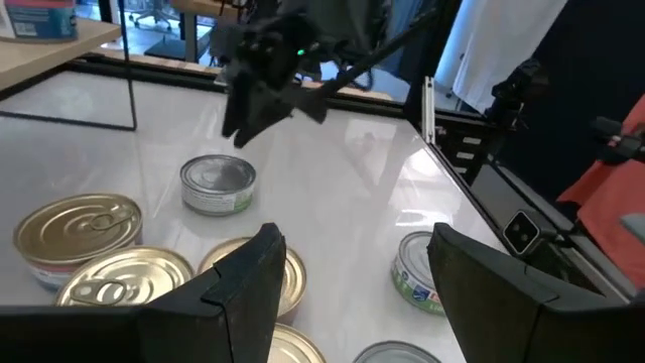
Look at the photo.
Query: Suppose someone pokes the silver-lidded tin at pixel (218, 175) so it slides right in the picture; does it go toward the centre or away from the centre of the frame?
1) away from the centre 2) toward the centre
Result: 2
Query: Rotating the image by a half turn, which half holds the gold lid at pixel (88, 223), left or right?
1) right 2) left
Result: 1
